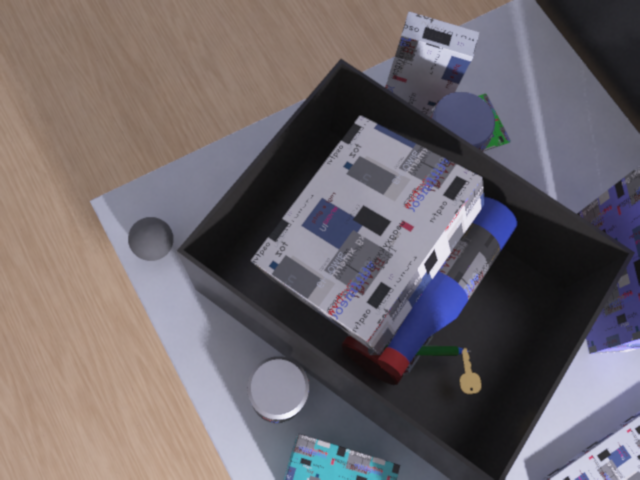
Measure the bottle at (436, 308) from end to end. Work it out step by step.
Physical span ≈ 23.3 cm
Opposite edges: (393, 374), (504, 206)
Apparent span = sqrt((504 - 393)^2 + (374 - 206)^2) = 201 px
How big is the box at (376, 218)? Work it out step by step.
Physical span ≈ 20.8 cm
Opposite edges: (314, 308), (425, 149)
Apparent span = sqrt((425 - 314)^2 + (308 - 149)^2) = 194 px
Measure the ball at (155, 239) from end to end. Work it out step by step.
Physical span ≈ 5.5 cm
Opposite edges: (128, 239), (173, 239)
Apparent span = 173 - 128 = 45 px
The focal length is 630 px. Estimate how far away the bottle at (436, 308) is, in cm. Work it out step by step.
Depth = focal length * physical span / apparent span = 630 * 23.3 / 201 = 73.0 cm
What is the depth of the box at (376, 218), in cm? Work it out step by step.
Depth = focal length * physical span / apparent span = 630 * 20.8 / 194 = 67.5 cm
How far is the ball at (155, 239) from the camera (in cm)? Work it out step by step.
Depth = focal length * physical span / apparent span = 630 * 5.5 / 45 = 77.0 cm
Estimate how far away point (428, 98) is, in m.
0.868
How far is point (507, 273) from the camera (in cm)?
85.7
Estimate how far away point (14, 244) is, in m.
1.711
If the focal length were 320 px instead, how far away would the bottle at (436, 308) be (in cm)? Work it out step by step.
Depth = focal length * physical span / apparent span = 320 * 23.3 / 201 = 37.1 cm
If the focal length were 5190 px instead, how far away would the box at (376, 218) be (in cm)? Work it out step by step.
Depth = focal length * physical span / apparent span = 5190 * 20.8 / 194 = 556.5 cm
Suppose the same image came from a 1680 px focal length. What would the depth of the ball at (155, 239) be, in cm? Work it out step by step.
Depth = focal length * physical span / apparent span = 1680 * 5.5 / 45 = 205.3 cm
